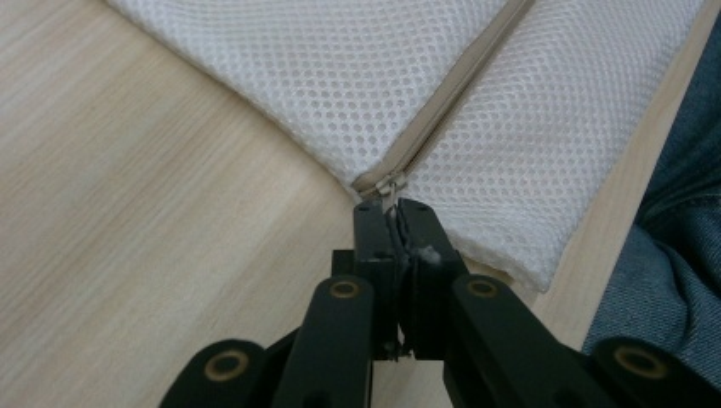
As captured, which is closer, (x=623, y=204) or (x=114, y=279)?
(x=114, y=279)

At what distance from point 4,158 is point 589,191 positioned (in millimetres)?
195

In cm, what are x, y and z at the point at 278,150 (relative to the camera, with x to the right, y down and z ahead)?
(-2.9, -1.9, 13.1)

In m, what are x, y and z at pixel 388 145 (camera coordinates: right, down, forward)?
(0.009, -0.018, 0.114)

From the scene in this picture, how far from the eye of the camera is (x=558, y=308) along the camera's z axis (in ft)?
0.400

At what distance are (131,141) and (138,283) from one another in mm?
48

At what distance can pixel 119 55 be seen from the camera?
0.134m

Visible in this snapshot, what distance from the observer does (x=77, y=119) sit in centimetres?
12.5

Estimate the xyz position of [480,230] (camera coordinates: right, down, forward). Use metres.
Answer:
(0.035, 0.008, 0.109)

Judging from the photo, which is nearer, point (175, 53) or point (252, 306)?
point (252, 306)

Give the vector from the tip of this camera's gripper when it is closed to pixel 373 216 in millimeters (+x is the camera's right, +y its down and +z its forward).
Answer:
(-6, -4, -23)

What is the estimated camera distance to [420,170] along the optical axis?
120 millimetres

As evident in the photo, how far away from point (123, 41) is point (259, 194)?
79 mm

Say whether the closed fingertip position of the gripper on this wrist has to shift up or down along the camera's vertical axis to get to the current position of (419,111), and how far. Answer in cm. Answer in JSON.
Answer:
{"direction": "up", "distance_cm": 3.8}

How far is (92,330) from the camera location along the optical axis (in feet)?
0.351

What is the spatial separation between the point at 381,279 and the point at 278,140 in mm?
77

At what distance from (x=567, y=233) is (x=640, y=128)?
73 mm

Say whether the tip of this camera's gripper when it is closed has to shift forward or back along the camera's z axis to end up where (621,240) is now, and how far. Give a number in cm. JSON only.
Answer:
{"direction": "forward", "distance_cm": 2.3}

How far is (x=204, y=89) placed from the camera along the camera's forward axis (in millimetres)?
135

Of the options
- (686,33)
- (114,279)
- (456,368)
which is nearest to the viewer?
(456,368)

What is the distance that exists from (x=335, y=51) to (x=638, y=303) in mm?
189

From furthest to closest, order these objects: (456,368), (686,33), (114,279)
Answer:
(686,33) → (114,279) → (456,368)

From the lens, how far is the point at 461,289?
6.8cm

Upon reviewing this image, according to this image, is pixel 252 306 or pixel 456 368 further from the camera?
pixel 252 306

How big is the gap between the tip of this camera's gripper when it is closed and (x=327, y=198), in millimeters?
23

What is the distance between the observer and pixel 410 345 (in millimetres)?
77

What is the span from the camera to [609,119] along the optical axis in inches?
5.74
